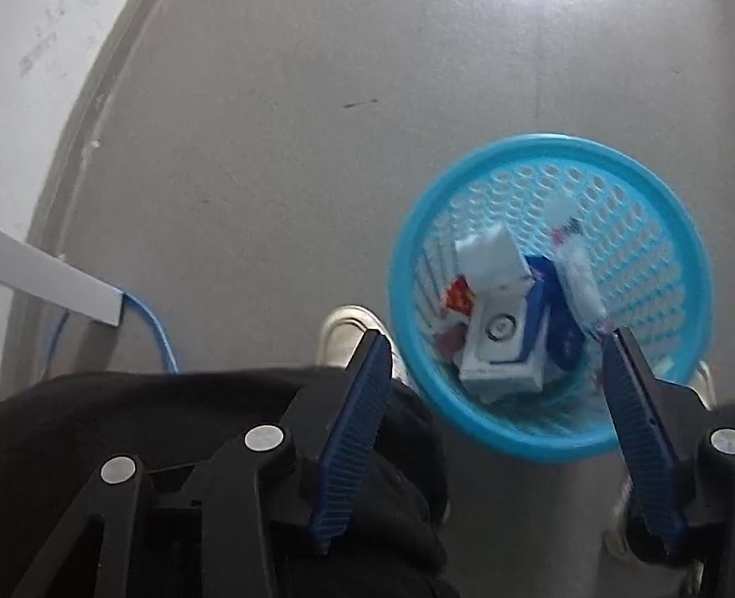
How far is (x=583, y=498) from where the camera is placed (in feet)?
1.847

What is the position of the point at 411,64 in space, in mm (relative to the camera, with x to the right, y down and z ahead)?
(57, -351, 719)

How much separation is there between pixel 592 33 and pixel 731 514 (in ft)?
2.798

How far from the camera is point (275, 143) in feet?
2.330

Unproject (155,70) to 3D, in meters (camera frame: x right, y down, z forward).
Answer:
(-0.382, -0.361, 0.766)

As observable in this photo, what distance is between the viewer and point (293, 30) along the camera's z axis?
755 mm

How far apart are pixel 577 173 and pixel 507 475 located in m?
0.365

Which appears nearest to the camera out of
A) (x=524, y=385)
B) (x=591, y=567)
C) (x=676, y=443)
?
(x=676, y=443)

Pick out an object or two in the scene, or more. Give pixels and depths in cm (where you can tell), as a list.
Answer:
- blue perforated basket (665,251): 40.5 cm
- blue cable (154,326)

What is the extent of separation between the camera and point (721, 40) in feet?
2.209

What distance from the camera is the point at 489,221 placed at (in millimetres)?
513

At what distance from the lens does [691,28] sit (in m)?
0.686

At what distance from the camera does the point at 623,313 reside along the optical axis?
1.653 feet

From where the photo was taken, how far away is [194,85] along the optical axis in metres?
0.749

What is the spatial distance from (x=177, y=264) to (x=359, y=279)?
0.260 metres

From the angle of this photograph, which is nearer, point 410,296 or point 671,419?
point 671,419

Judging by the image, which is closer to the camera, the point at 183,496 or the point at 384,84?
the point at 183,496

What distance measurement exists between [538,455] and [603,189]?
0.248 m
